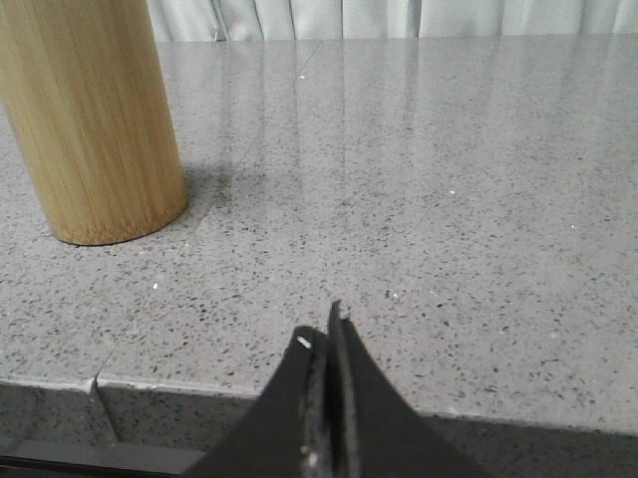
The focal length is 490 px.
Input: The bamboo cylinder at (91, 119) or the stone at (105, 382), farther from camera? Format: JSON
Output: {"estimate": "bamboo cylinder"}
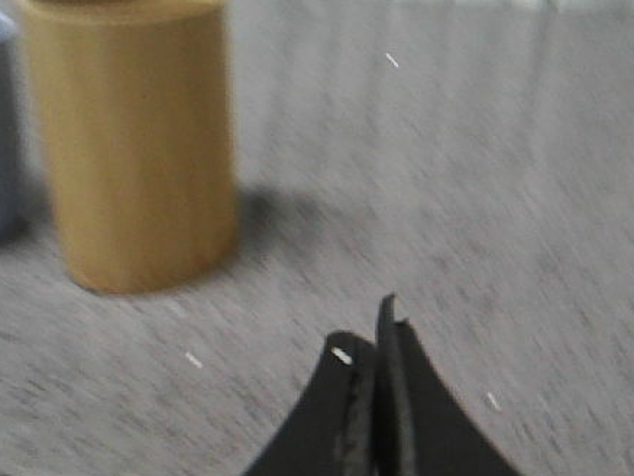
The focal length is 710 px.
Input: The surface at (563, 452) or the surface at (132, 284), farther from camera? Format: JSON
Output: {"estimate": "surface at (132, 284)"}
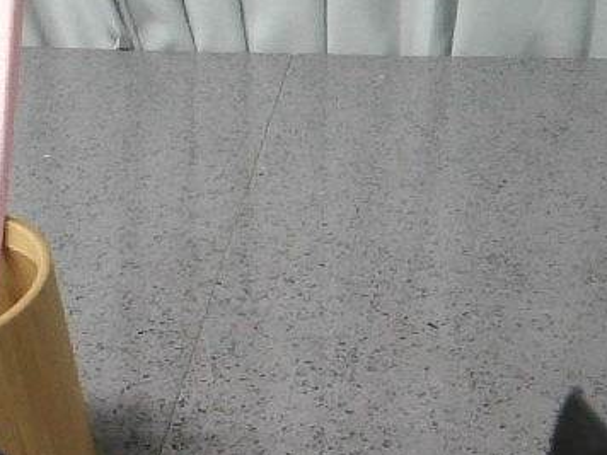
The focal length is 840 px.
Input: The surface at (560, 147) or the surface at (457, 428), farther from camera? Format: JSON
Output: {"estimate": "surface at (560, 147)"}
